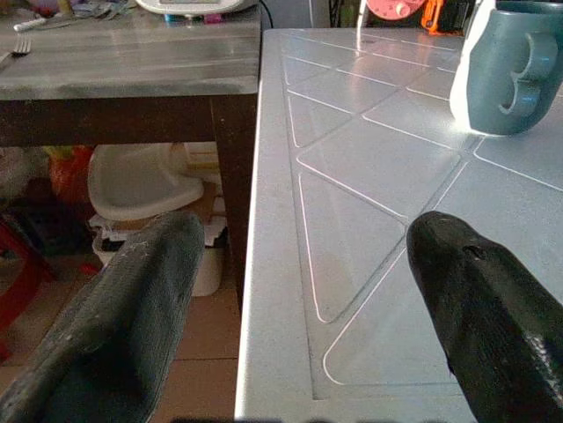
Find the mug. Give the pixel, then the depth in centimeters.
(x=515, y=71), 25.8 centimetres
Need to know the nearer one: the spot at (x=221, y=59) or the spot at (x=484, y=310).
the spot at (x=484, y=310)
